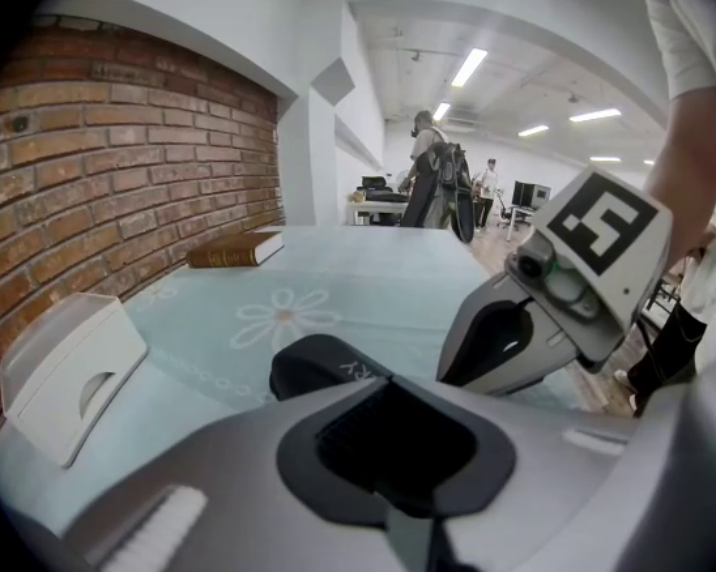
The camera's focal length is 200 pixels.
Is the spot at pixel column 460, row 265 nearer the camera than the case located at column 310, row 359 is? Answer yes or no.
No

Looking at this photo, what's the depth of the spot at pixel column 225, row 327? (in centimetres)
26.9 cm

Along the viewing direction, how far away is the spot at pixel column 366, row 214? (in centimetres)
199.5 cm

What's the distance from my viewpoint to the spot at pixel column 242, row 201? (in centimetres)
80.0 cm

